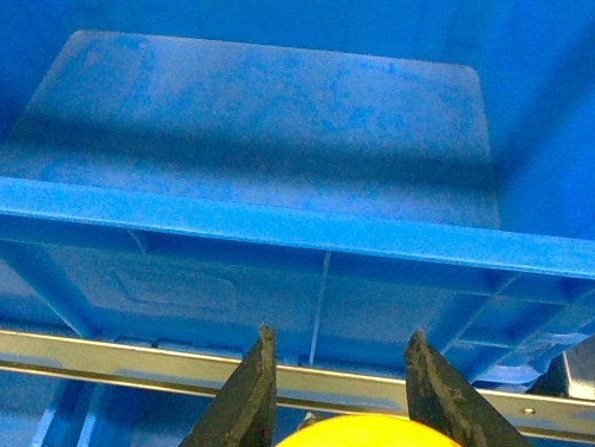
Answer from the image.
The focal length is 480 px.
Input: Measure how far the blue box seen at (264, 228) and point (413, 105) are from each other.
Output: Roughly 0.311 meters.
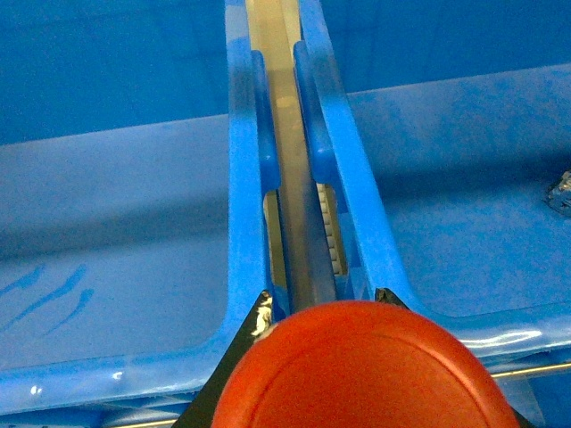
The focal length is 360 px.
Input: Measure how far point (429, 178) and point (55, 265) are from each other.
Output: Roughly 0.367 meters.
